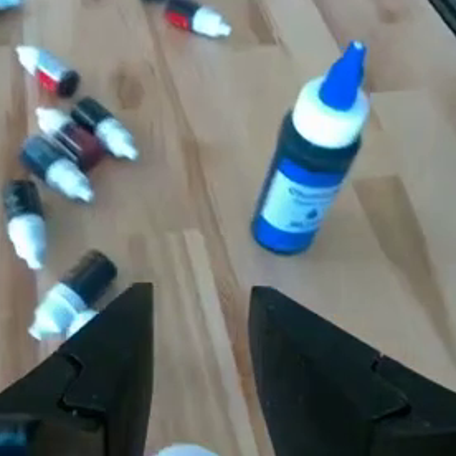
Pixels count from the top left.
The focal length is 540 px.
**What's the z-distance of the blue bottle from the camera? (Unit: meters) A rough figure will do. Tell me briefly.**
The camera depth at the blue bottle is 0.23 m.

**need width of the blue bottle
(Unit: meters) A rough figure will do. Tell me briefly.**
In reality, the blue bottle is 0.03 m wide.

